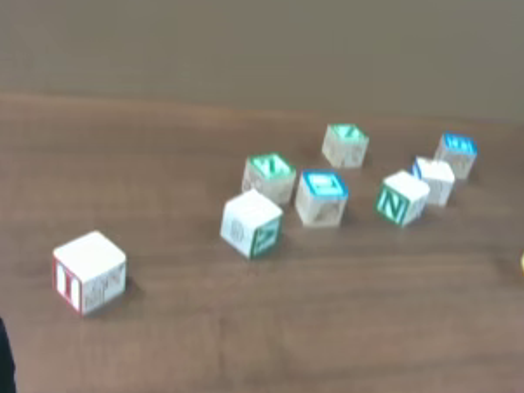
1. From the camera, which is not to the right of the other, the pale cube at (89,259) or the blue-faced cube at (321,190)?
the pale cube
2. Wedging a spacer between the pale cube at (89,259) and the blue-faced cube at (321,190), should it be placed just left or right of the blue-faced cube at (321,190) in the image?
left
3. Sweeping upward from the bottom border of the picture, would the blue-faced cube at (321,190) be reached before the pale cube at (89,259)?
no
